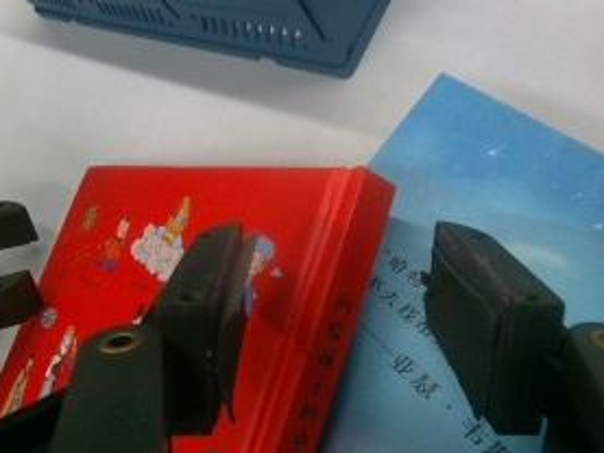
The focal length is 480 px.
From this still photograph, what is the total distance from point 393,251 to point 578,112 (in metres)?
0.080

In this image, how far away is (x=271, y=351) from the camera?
0.344 ft

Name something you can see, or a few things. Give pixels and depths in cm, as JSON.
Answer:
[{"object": "blue paperback book", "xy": [535, 207], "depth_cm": 11.1}, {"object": "red hardback picture book", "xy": [282, 319], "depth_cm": 10.6}]

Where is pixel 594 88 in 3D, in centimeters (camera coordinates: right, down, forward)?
(9.1, -4.3, 14.8)

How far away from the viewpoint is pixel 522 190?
11.3cm

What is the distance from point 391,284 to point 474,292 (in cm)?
4.5

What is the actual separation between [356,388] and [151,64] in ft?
0.668

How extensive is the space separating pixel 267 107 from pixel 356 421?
5.35 inches

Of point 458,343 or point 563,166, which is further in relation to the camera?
point 563,166

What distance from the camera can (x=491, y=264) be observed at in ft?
0.251

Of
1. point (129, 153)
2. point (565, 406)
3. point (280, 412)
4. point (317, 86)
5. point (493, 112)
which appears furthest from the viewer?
point (129, 153)

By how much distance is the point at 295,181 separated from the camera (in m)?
0.120

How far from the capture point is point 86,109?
0.261m

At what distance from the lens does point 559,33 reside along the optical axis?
0.159m

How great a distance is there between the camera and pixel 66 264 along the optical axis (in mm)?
203

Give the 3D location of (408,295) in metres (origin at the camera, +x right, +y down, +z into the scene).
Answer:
(0.027, 0.017, 0.118)

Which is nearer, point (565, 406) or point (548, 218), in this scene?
point (565, 406)

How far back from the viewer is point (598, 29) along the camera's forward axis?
0.504 feet
